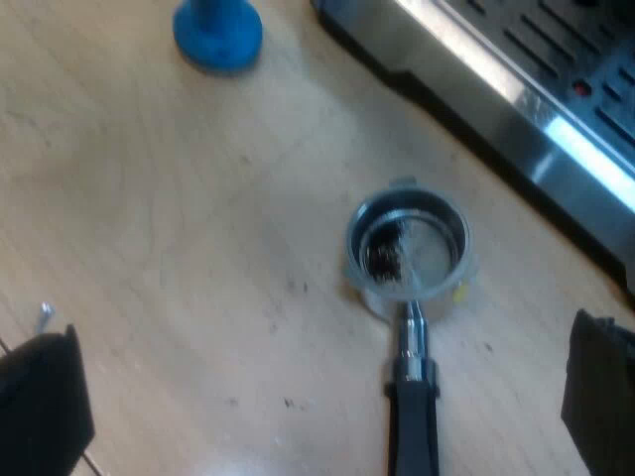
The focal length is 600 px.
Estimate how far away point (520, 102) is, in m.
0.30
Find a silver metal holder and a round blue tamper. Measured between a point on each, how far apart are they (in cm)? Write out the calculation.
Silver metal holder: at (458, 238), depth ≈ 30.2 cm
Round blue tamper: at (217, 35), depth ≈ 33.3 cm
Gap in the image plane ≈ 16.8 cm
Depth gap = 33.3 - 30.2 = 3.1 cm
Straight-line distance = √(gap in the image plane² + depth gap²) = √(16.8² + 3.1²) = 17.1 cm
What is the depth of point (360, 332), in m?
0.30
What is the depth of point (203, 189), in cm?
32.3
